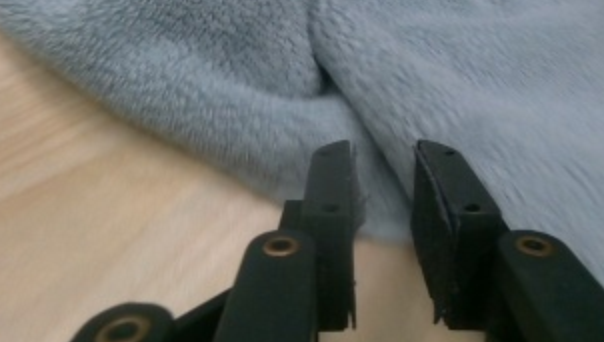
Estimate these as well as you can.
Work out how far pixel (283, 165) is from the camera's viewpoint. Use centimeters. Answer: 11.2 centimeters
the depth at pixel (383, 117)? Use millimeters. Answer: 131 millimeters
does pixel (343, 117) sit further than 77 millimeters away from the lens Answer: yes
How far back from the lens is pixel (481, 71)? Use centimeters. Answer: 16.9 centimeters
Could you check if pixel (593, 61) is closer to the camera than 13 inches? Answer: yes
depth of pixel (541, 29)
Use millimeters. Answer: 187 millimeters
